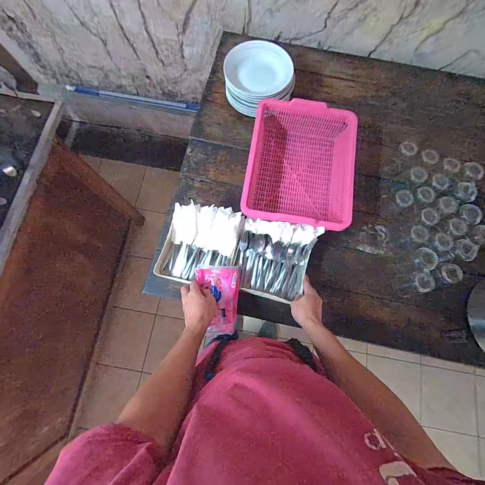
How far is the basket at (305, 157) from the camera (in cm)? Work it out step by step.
Endpoints: (296, 98), (296, 223)
True span ≈ 39.5 cm
Apparent span = 223 - 98 = 125 px
Focal length ≈ 250 px
Distance = focal length * true span / apparent span = 250 * 39.5 / 125 = 79.0 cm
